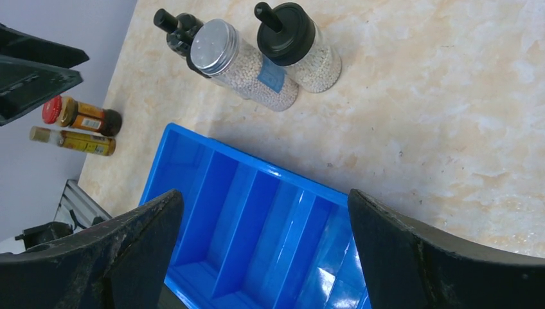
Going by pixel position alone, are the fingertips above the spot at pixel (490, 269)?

Yes.

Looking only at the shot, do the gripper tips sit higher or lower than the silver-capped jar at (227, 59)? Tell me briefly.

In the shot, the gripper tips appear lower than the silver-capped jar at (227, 59).

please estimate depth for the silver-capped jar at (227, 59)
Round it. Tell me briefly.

Close to 29 cm.

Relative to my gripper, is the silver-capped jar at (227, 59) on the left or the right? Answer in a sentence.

That's left.

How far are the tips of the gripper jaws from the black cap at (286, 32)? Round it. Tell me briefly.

Around 21 cm, I'd say.

